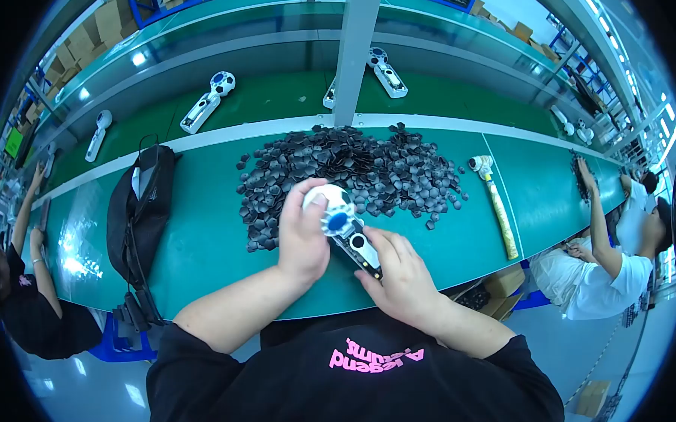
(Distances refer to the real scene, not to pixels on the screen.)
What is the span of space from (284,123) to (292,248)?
11.77 inches

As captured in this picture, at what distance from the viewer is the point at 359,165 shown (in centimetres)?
41.5

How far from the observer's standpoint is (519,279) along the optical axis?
90.5 centimetres

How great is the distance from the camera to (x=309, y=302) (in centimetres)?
33.1

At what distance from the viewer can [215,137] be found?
0.422 m

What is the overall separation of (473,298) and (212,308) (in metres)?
1.253

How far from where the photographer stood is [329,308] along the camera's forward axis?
0.326m

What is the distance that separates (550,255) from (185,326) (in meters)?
1.348

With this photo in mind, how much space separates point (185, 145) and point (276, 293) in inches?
14.97

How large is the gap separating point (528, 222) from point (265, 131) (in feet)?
2.185

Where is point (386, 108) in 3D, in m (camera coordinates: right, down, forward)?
(0.122, -0.262, 0.537)

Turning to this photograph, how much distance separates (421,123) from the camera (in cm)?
49.2

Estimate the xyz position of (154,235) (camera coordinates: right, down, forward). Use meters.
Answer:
(-0.348, 0.045, 0.331)

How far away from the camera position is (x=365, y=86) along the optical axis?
0.537 meters

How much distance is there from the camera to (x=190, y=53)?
26.80 inches

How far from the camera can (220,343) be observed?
9.57 inches

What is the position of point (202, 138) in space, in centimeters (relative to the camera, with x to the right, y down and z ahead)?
(-29.4, -15.8, 41.9)

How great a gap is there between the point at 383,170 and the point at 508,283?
103.5 cm
